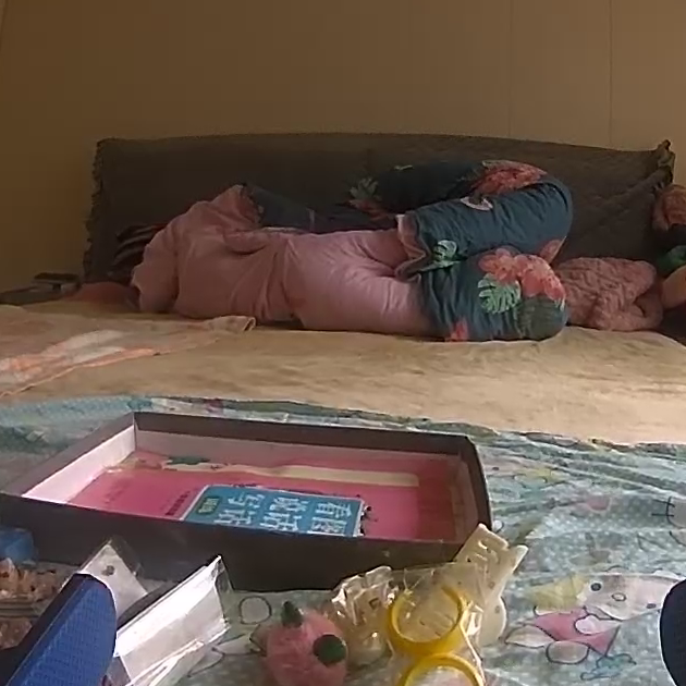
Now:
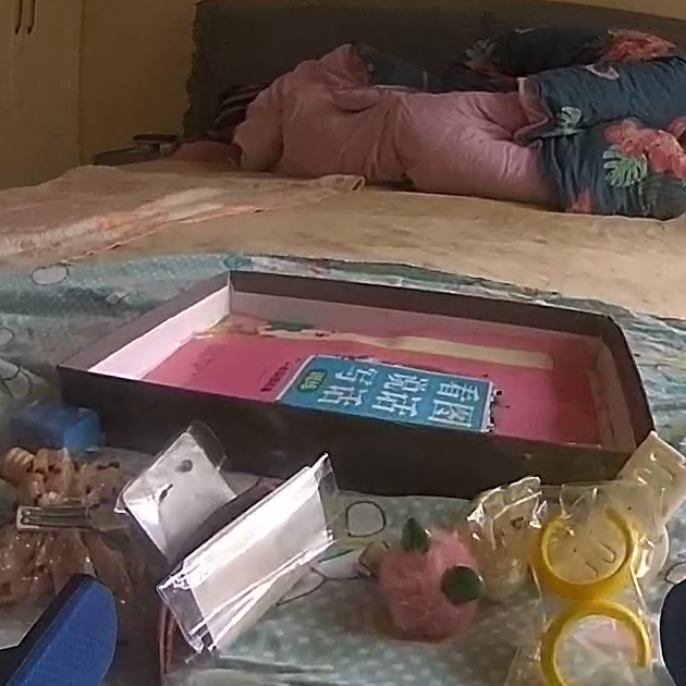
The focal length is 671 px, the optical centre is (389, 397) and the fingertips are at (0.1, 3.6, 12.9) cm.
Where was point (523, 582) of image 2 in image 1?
[382, 649]
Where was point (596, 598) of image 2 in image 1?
[437, 652]
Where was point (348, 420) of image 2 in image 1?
[239, 533]
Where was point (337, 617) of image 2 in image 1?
[235, 683]
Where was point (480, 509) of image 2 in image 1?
[342, 592]
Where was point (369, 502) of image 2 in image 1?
[257, 597]
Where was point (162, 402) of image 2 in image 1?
[84, 523]
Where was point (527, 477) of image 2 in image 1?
[380, 566]
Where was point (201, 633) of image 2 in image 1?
out of view
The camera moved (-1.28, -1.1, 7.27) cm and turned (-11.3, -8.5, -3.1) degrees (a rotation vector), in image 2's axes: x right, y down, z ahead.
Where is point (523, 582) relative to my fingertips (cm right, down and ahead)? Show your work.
In image 1: (382, 649)
Lens distortion: too large to triangulate
Depth by eye ≈ 24.5 cm
Right of the camera ≈ 5.1 cm
Down from the camera ≈ 7.0 cm
From the fingertips = (right, down, depth) − fingertips = (5.1, 7.0, 24.5) − (0.1, 3.6, 12.9) = (5.0, 3.4, 11.6) cm
Would closing now pinch that exact spot? no
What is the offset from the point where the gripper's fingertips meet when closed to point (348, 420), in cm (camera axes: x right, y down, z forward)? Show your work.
In image 1: (239, 533)
Lens distortion: too large to triangulate
Depth by eye ≈ 29.4 cm
Right of the camera = (x − centre x) × depth / focal length = (348 − 389) × 29.4 / 671 = -1.8 cm
Down from the camera = (y − centre y) × depth / focal length = (420 − 397) × 29.4 / 671 = 1.0 cm
From the fingertips = (right, down, depth) − fingertips = (-1.8, 1.0, 29.4) − (0.1, 3.6, 12.9) = (-1.9, -2.6, 16.5) cm
Would closing now pinch that exact spot? no
